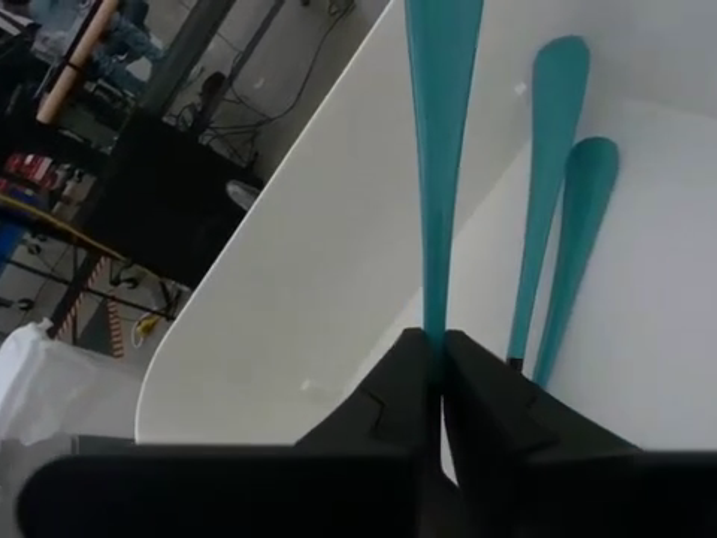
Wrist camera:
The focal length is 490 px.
[request] In terms of depth, which comes first from the camera: the blue handle at (436, 150) or the spot at pixel (298, 99)?
[reply] blue handle at (436, 150)
[request] which one closer to camera, the spot at pixel (430, 121) or the spot at pixel (713, 103)?
[reply] spot at pixel (430, 121)
[request] Looking at this photo, would you say the spot at pixel (27, 218) is nearer to the camera than the spot at pixel (14, 310)?
[reply] yes
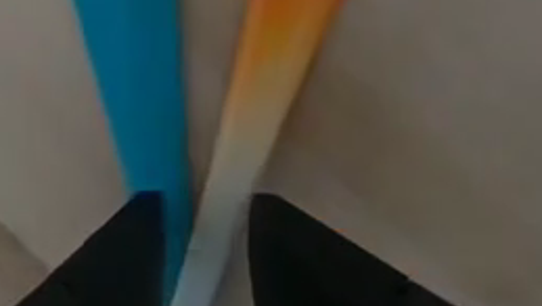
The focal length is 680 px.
[request] which one closer to camera, the spot at pixel (396, 70) or the spot at pixel (84, 298)?
[reply] spot at pixel (84, 298)
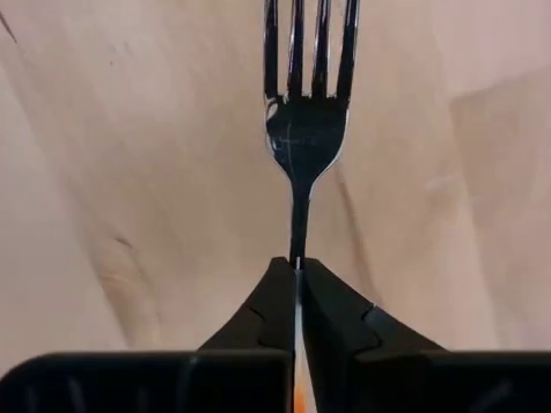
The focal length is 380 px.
[request] which one closer to camera, the spot at pixel (45, 225) or the spot at pixel (537, 221)?
[reply] spot at pixel (45, 225)
